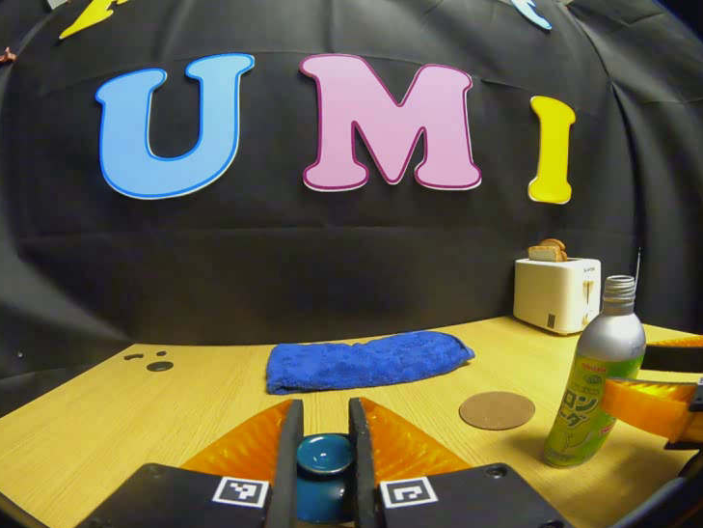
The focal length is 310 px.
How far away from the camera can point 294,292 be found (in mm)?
569

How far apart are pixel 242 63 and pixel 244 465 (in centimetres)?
65.1

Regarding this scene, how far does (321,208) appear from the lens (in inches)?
21.30

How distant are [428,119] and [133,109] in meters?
0.578

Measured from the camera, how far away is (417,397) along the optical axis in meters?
0.379

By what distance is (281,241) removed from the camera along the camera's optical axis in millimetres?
540

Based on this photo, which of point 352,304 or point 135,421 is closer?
point 135,421

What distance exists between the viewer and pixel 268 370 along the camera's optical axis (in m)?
0.454

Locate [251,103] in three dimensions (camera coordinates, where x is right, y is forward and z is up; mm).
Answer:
(-176, 471, 333)

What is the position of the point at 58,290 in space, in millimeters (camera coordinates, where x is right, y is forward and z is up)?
(-628, 439, -66)

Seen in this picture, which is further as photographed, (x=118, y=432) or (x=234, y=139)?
(x=234, y=139)

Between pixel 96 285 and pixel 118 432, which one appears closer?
pixel 118 432

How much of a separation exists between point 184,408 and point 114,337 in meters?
0.349

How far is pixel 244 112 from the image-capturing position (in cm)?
47.2

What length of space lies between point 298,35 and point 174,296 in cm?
65.5

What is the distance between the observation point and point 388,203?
562 millimetres

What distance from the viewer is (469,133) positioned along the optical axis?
561mm
